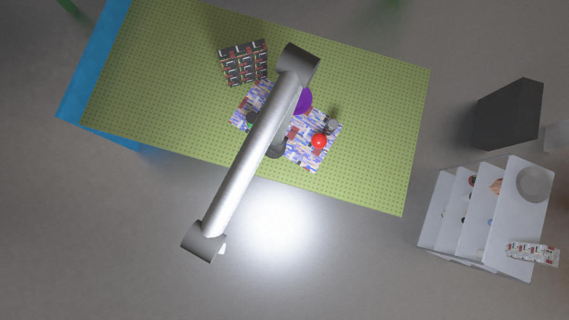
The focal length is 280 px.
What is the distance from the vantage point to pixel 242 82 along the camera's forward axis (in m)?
1.482

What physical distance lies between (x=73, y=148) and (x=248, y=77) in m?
1.499

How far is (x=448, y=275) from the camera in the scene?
2.045 meters

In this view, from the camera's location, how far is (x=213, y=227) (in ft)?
2.560

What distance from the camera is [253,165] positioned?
780mm

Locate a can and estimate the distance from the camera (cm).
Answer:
(330, 127), 134.8 cm

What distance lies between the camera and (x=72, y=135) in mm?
2045

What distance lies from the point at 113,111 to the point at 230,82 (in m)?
0.612

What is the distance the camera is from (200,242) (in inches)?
30.46

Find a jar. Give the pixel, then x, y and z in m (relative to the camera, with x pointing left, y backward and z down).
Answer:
(251, 119), at (0.162, -1.367, -0.199)

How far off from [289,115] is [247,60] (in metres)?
0.441

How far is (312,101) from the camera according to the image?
4.888 feet

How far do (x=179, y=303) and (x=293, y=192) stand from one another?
3.546ft

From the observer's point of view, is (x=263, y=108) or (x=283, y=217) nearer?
(x=263, y=108)

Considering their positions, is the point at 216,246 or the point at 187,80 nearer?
the point at 216,246

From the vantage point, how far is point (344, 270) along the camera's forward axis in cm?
200.5

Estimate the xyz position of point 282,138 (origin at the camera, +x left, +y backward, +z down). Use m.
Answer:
(0.007, -1.222, -0.092)

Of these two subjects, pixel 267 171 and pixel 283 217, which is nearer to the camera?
pixel 267 171

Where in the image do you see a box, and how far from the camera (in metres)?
(244, 62), 1.291 metres

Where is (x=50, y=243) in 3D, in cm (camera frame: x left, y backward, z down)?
(159.1, -191.3, 56.8)
